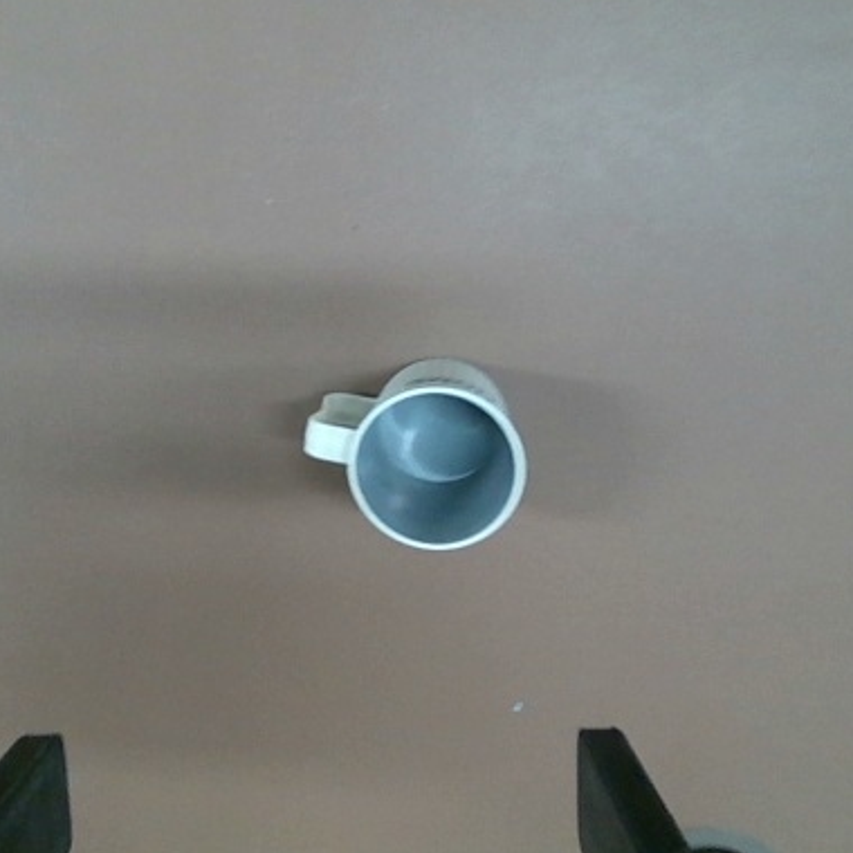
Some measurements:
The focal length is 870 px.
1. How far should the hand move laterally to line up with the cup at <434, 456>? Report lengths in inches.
Estimate: 1.7 in right.
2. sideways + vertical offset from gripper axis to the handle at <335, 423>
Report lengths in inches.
The gripper should go 0.4 in left and 1.1 in up.
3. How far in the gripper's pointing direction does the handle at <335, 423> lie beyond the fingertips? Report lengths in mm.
Something like 290 mm.
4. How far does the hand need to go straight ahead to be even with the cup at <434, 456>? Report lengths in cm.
Still 33.6 cm.
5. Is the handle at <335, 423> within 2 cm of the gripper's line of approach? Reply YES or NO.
NO
